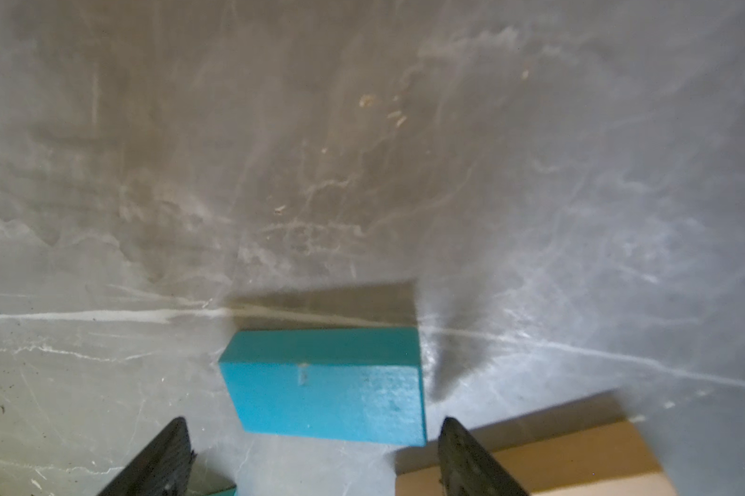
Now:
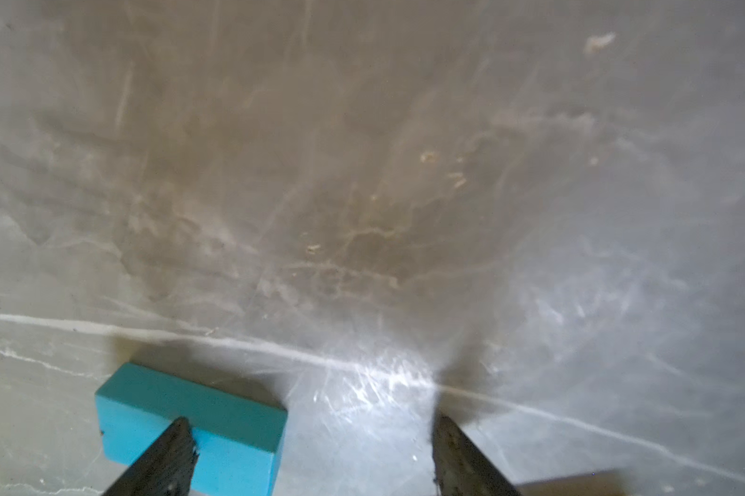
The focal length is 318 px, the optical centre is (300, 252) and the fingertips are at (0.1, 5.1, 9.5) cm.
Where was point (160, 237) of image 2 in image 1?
[148, 222]
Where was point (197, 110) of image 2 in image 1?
[156, 98]
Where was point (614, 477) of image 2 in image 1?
[610, 399]
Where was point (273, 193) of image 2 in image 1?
[235, 162]
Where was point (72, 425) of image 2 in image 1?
[108, 408]
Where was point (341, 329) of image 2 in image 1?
[319, 284]
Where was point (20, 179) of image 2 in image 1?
[27, 189]
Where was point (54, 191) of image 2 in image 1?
[55, 195]
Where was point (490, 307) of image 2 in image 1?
[452, 240]
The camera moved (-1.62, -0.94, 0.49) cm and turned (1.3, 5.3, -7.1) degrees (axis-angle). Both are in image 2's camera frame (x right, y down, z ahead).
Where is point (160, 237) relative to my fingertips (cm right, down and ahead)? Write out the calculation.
In image 1: (148, 222)
Lens distortion: small
Without the rotation = (148, 222) rotated by (-1.3, -5.3, 7.1) degrees = (115, 207)
Disparity in x = 115 - 160 = -45 px
Pixels from centre = 115 - 300 = -185 px
Depth = (focal length * move right - pixels from centre * move ahead) / disparity = (318 * (-1.62) - (-185) * 0.49) / (-45) = (-515.16 - (-90.65)) / (-45) = -424.51 / (-45) = 9.4 cm
Right of the camera = (x - centre x) * depth / focal length = (160 - 300) * 9.4 / 318 = -4.1 cm
Down from the camera = (y - centre y) * depth / focal length = (237 - 252) * 9.4 / 318 = -0.4 cm
Offset = (right, down, depth) - fingertips = (-4.1, -0.4, 9.4) - (0.1, 5.1, 9.5) = (-4.2, -5.5, -0.1) cm
Between the fingers? no
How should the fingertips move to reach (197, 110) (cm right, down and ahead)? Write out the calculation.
In image 1: (156, 98)
Lens distortion: small
Without the rotation = (156, 98) rotated by (-1.3, -5.3, 7.1) degrees = (142, 81)
Disparity in x = 142 - 197 = -55 px
Pixels from centre = 142 - 300 = -158 px
Depth = (focal length * move right - pixels from centre * move ahead) / disparity = (318 * (-1.62) - (-158) * 0.49) / (-55) = (-515.16 - (-77.42)) / (-55) = -437.74 / (-55) = 8.0 cm
Right of the camera: about -2.6 cm
Down from the camera: about -3.3 cm
Offset = (right, down, depth) - fingertips = (-2.6, -3.3, 8.0) - (0.1, 5.1, 9.5) = (-2.7, -8.4, -1.5) cm
Between the fingers? no
